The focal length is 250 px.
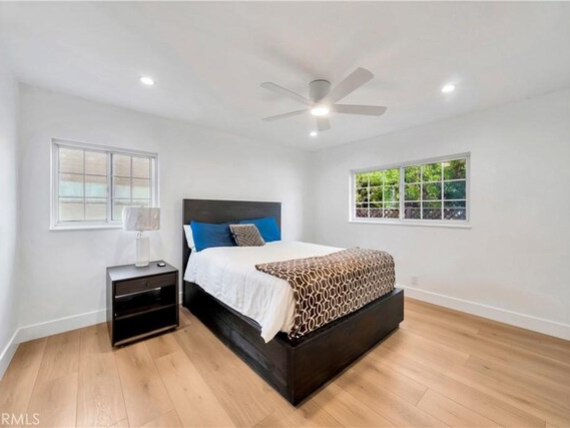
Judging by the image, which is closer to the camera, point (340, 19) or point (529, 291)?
point (340, 19)

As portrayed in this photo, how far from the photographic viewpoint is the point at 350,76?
5.59ft

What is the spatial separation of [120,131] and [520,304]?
186 inches

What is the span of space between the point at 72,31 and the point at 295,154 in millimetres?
3386

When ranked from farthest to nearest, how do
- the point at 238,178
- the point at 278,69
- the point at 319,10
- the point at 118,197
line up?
the point at 238,178 → the point at 118,197 → the point at 278,69 → the point at 319,10

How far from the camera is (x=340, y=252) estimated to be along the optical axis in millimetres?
2674

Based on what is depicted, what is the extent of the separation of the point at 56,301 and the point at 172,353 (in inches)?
53.9

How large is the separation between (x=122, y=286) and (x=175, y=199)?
1.27 meters

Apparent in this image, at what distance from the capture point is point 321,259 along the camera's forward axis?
2.32 m

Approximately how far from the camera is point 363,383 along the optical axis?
69.4 inches

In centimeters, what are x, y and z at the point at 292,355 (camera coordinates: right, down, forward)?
(5, 89, 157)

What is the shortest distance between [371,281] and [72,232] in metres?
3.01

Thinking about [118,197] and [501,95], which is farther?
[118,197]

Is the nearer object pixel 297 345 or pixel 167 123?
pixel 297 345

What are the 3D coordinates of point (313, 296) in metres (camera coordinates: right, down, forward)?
(0.21, 0.59, 1.77)

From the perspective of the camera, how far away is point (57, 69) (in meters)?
2.13

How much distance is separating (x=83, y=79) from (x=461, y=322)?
4.42 metres

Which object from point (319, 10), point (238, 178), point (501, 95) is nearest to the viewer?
point (319, 10)

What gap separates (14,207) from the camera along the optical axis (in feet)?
7.34

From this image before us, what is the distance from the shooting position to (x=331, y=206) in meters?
4.54

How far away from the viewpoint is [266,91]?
241 cm

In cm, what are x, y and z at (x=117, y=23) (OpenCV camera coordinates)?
(-104, -119, 160)

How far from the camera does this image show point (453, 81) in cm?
217
